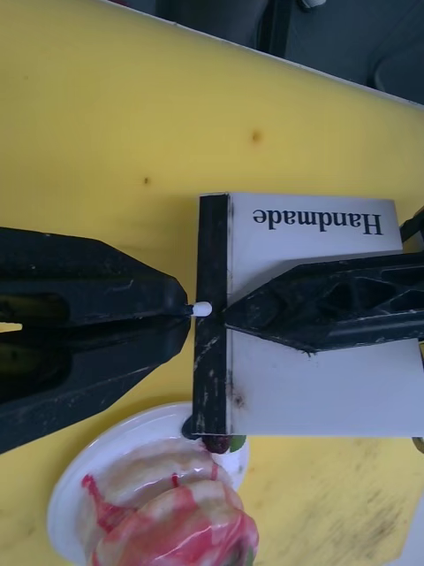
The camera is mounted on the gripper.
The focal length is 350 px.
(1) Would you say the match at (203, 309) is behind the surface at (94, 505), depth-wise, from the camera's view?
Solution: nope
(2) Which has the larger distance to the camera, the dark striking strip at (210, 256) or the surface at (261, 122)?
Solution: the surface at (261, 122)
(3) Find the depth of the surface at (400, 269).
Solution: 10.7 centimetres
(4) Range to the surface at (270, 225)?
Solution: 12.3 centimetres
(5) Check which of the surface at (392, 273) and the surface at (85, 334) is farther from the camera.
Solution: the surface at (392, 273)
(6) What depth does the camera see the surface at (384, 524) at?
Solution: 41.5 centimetres
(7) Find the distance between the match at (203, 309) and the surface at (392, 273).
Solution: 6.0 centimetres
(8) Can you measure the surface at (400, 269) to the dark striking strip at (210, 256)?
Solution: 6.1 centimetres
